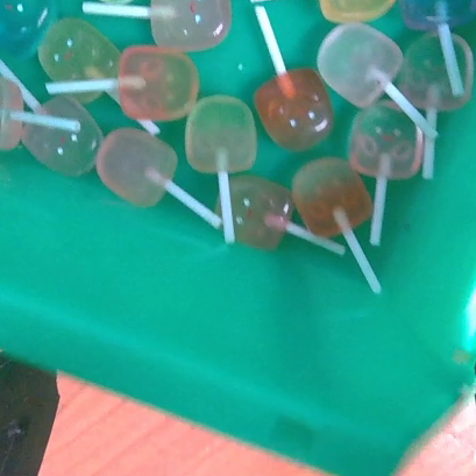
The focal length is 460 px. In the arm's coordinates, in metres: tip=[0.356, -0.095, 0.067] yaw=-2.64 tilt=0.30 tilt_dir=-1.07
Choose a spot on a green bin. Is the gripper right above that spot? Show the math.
Green bin: pixel (317, 390)
Where the gripper would land: (267, 367)
Error right in the image ≈ 0.009 m
Error up in the image ≈ 0.004 m
Image right, in the arm's axes = (cos(yaw), sin(yaw)) = (cos(-2.64), sin(-2.64)) = (-0.877, -0.481)
Image up, in the arm's axes = (-sin(yaw), cos(yaw)) = (0.481, -0.877)
Move = error right * image right + error up * image up = 0.009 * (-0.877, -0.481) + 0.004 * (0.481, -0.877) = (-0.006, -0.008) m
New position = tip + move = (0.356, -0.095) + (-0.006, -0.008) = (0.350, -0.103) m
Distance to move = sqrt((-0.006)^2 + (-0.008)^2) = 0.010 m
Lined up (within 0.02 m)? 0.010 < 0.02, so yes
